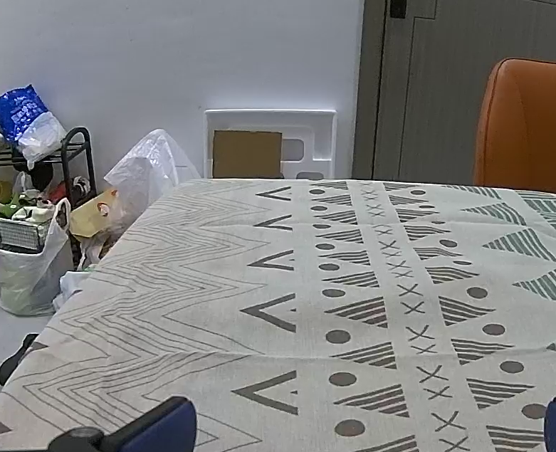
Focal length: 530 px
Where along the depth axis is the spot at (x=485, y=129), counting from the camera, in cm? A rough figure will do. The camera is 79 cm from the spot at (x=485, y=129).
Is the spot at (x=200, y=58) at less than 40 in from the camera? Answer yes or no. no
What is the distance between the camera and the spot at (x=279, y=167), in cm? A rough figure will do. It's about 185 cm away.
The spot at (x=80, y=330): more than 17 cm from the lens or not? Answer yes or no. yes
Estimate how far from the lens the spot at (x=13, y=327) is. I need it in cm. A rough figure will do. It's 160 cm away.
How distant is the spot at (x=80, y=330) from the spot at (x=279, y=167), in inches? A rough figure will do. About 59 in, straight-line.
